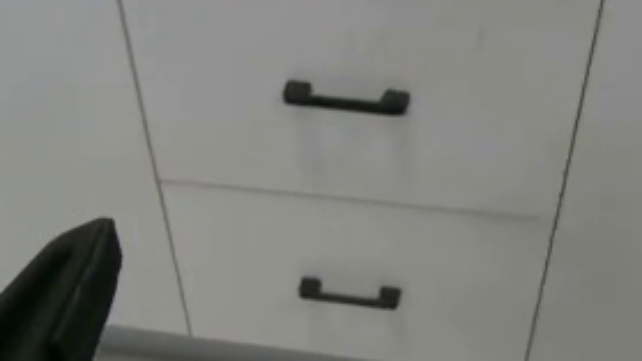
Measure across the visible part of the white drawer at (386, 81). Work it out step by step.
Real span ≈ 36.7 cm
Endpoints: (135, 64), (578, 95)
Apparent span = √((578 − 135)² + (95 − 64)²) = 444 px
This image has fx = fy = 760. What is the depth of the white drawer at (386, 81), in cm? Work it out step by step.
Distance = focal length × real span ÷ apparent span = 760 × 36.7 ÷ 444 = 62.8 cm
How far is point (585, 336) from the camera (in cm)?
75.4
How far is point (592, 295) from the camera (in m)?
0.720
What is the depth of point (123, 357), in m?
0.948
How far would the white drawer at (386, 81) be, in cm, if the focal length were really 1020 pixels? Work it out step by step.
Distance = focal length × real span ÷ apparent span = 1020 × 36.7 ÷ 444 = 84.3 cm
